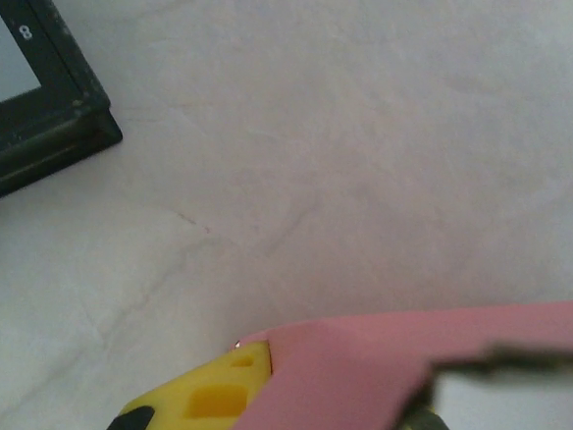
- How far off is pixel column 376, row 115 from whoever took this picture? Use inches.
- around 8.8 inches
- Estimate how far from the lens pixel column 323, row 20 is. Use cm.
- around 22.4 centimetres
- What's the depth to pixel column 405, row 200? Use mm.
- around 222 millimetres
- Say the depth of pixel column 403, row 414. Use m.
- around 0.061 metres
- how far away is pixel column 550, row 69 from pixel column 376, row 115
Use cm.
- around 14.3 centimetres
